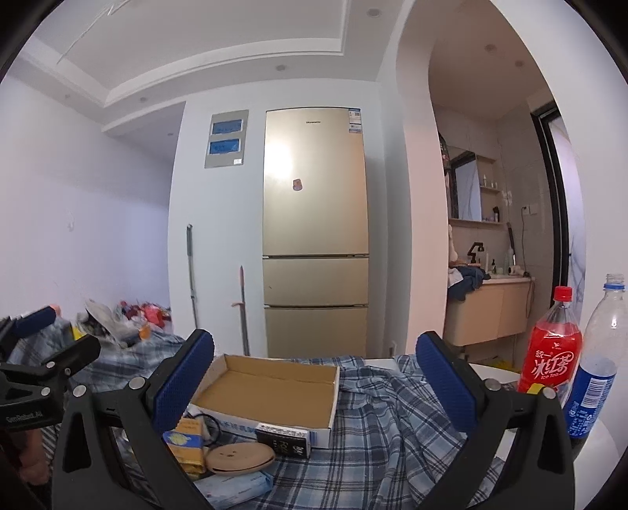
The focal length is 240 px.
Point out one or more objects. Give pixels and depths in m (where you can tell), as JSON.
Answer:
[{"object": "black packet", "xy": [285, 438], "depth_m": 0.225}, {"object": "gold fridge", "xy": [314, 243], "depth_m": 1.175}, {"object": "clear bottle", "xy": [597, 361]}, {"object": "red bottle", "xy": [554, 353]}, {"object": "tan round disc", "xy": [240, 457], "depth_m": 0.192}]

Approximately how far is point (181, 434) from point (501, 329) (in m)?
1.81

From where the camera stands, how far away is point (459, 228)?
163.1 cm

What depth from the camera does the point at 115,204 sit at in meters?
2.25

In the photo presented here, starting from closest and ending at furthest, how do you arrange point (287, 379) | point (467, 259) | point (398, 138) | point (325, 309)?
point (287, 379) → point (325, 309) → point (398, 138) → point (467, 259)

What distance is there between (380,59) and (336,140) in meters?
1.04

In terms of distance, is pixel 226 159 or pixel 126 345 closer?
pixel 126 345

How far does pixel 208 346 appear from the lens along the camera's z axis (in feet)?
0.32

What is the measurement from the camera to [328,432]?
0.24 meters

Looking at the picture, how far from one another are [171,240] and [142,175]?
195.4cm

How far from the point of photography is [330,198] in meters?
1.17

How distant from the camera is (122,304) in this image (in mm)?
2337

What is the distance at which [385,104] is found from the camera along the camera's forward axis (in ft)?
4.84

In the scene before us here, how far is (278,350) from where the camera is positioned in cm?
120.2

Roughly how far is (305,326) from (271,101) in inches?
68.83

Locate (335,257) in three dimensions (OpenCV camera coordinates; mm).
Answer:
(109, -23, 1177)

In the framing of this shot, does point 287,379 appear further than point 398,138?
No

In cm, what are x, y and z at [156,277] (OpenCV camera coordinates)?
(-235.9, 24.1, 307.2)
